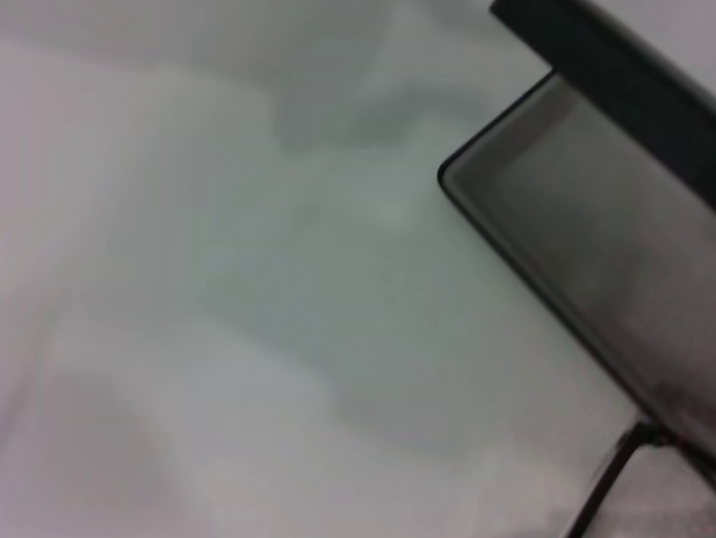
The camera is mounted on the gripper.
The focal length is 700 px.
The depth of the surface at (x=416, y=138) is 10.4 inches.
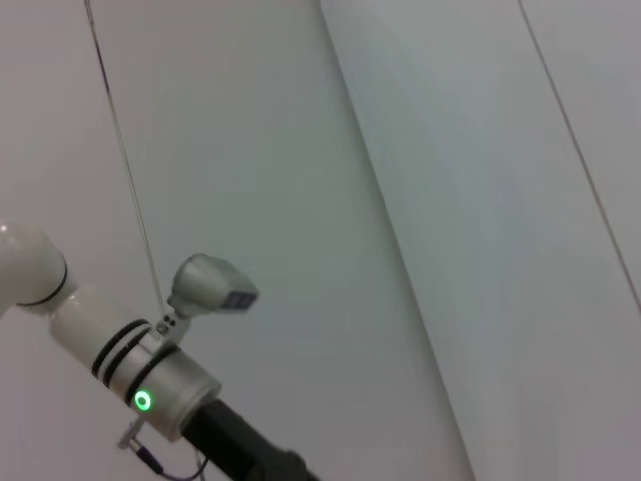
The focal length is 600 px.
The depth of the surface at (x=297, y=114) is 37.1 inches.
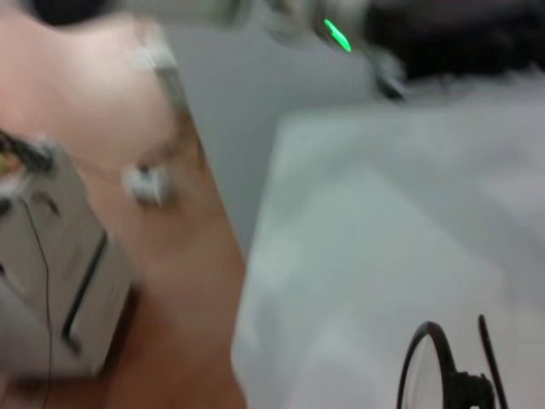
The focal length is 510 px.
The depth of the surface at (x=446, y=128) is 23.0 inches.
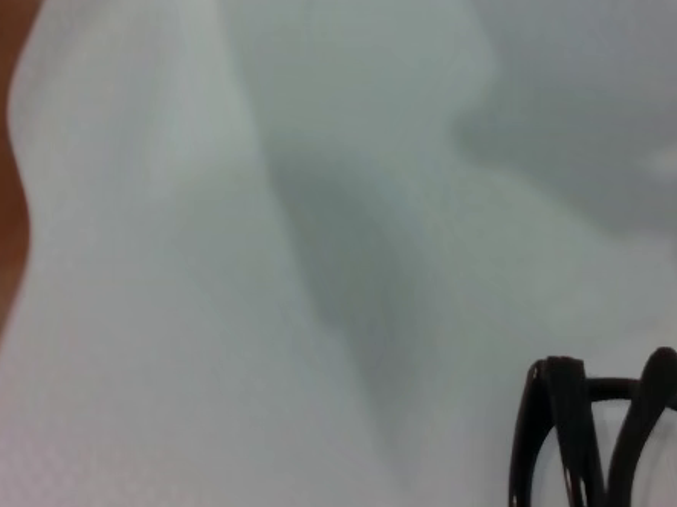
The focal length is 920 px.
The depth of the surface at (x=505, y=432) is 8.0 inches.
